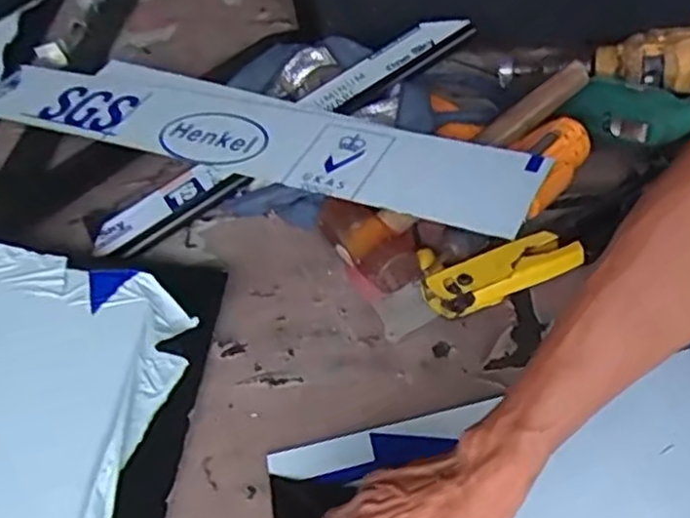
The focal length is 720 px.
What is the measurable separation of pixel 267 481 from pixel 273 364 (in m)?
0.101

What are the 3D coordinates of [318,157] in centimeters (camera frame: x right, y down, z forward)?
(-2.3, -9.0, 64.7)

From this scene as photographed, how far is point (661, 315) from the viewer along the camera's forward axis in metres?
0.364

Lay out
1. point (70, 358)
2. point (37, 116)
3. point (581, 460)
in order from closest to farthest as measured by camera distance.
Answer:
1. point (581, 460)
2. point (70, 358)
3. point (37, 116)

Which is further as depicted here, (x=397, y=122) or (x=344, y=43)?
(x=344, y=43)

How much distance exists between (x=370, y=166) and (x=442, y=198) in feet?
0.261

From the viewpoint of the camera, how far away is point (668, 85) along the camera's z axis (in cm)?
69.1

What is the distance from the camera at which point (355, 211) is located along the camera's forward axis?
0.615 metres

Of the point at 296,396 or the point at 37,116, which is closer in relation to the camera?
the point at 296,396

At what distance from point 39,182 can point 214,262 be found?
202 mm

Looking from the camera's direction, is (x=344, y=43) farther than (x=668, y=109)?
Yes

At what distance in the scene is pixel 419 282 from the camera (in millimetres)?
589

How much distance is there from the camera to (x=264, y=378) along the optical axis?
1.896 feet

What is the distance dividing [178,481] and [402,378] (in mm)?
178

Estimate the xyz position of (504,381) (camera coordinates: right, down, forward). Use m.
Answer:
(0.120, 0.092, 0.528)

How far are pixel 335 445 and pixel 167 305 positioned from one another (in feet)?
0.641

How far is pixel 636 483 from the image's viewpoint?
0.459 m

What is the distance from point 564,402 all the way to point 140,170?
20.83 inches

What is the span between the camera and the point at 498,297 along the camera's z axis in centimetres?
58.2

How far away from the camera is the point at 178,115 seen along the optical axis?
74.6cm

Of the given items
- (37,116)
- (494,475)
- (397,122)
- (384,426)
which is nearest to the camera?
(494,475)

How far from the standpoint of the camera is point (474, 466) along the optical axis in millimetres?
399

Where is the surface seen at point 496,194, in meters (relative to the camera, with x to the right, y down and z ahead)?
(0.123, -0.052, 0.570)
